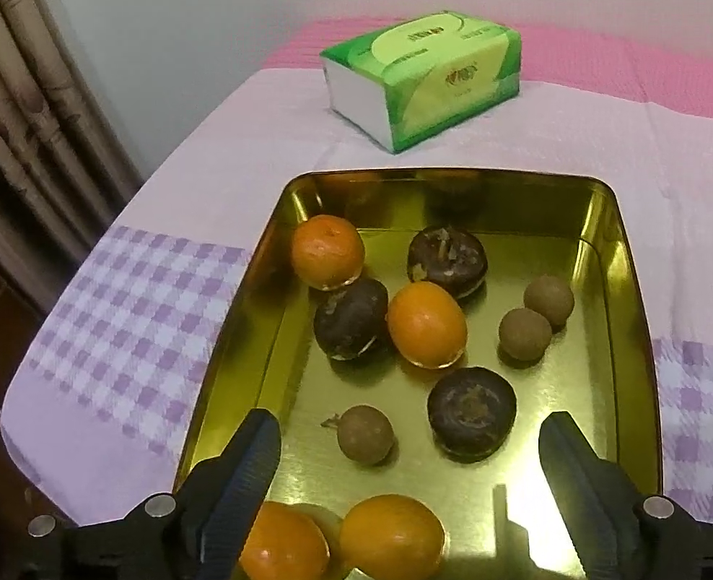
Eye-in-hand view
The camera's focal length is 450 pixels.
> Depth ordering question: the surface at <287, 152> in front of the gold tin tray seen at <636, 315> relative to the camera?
No
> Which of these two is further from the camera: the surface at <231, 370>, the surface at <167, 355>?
The surface at <167, 355>
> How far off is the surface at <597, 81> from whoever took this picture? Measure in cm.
33.8 centimetres
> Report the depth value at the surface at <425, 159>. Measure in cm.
30.6 centimetres
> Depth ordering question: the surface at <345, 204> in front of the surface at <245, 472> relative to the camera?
No
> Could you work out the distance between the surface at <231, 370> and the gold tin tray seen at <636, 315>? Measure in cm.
17.7 centimetres
